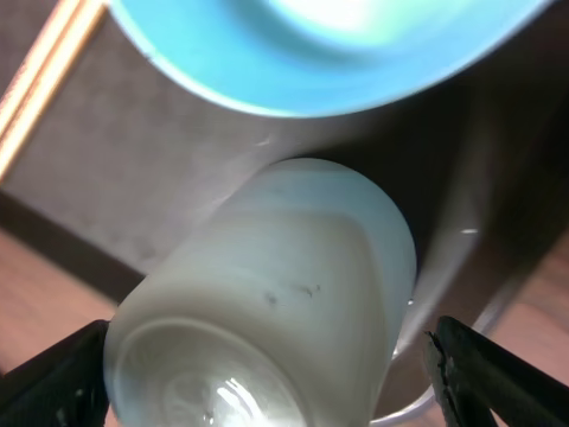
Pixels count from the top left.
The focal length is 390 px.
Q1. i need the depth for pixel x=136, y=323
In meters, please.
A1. 0.073 meters

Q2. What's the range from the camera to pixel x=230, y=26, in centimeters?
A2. 12.4 centimeters

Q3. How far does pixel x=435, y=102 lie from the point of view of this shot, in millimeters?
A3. 122 millimeters

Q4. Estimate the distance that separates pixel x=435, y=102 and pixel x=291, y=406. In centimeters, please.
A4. 9.9 centimeters

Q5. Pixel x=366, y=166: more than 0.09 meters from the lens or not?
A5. Yes

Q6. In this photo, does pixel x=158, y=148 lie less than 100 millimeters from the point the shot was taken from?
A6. No

